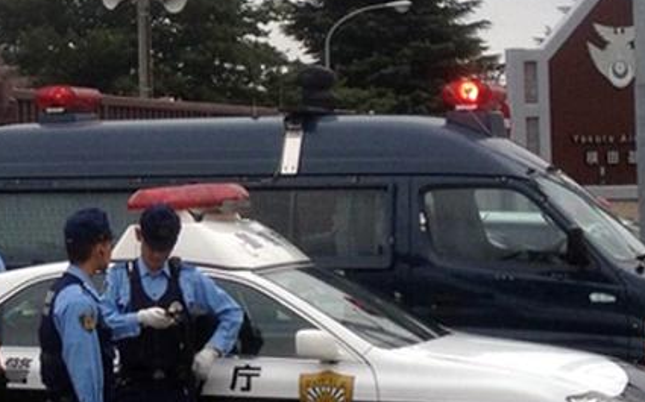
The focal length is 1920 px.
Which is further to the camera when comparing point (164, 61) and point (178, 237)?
point (164, 61)

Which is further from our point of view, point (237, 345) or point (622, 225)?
point (622, 225)

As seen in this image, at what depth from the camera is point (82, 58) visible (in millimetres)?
43818

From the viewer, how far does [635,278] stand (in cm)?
1070

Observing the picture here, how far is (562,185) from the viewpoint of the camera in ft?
37.6

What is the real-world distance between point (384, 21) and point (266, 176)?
4568cm

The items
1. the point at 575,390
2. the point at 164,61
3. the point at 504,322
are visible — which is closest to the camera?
the point at 575,390

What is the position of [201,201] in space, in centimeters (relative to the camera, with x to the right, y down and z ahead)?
(-62, 0, 988)

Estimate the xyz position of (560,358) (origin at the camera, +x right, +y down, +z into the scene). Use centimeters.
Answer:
(112, 75, 917)

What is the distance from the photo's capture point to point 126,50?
4368 centimetres

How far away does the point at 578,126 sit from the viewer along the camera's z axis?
83.2 ft

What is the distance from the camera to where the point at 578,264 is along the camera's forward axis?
10.8 m

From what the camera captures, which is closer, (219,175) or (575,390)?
(575,390)

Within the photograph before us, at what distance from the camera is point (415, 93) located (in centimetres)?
5684

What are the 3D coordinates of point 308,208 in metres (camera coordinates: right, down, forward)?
(-0.08, 0.05, 11.44)

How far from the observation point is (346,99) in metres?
52.4

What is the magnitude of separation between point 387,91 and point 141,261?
47.5 meters

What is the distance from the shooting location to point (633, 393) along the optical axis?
29.1 feet

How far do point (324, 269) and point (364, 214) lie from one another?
1.18 m

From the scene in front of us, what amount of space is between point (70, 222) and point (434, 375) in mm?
2029

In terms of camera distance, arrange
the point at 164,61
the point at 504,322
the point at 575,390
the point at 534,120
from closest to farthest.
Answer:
the point at 575,390
the point at 504,322
the point at 534,120
the point at 164,61

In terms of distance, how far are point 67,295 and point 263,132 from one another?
14.3 feet

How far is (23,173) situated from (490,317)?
308 cm
